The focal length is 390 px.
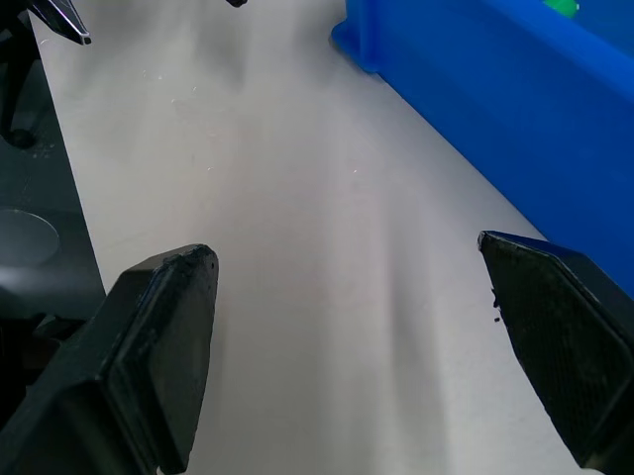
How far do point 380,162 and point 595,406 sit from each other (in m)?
0.17

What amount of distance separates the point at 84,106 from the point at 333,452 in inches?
10.51

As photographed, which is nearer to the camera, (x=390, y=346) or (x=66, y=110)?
(x=390, y=346)

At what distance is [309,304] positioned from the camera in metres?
0.19

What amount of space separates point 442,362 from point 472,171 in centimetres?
10.2

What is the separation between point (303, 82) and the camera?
0.828 feet

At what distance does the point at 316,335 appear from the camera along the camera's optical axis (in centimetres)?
18.1

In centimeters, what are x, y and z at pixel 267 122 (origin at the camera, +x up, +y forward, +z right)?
(7.0, 24.1, -3.1)

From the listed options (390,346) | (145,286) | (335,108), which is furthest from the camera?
(335,108)

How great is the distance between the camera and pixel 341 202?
211mm

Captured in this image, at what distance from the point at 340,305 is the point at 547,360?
11.9 cm

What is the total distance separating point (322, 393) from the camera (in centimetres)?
17.0

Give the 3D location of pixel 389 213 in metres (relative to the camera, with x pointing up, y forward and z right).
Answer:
(0.011, 0.204, 0.037)

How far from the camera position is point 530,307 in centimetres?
7.7

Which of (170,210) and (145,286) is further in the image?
(170,210)

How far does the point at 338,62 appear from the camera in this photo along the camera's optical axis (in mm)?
256

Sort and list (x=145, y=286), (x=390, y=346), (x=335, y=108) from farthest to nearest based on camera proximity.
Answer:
(x=335, y=108)
(x=390, y=346)
(x=145, y=286)

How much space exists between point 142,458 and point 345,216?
159mm

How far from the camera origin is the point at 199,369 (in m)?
0.08

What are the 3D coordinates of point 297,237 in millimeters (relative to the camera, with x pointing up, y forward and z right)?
(-2, 204, -11)

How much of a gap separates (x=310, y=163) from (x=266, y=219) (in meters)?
0.04

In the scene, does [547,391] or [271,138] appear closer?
[547,391]

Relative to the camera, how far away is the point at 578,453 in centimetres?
6.5
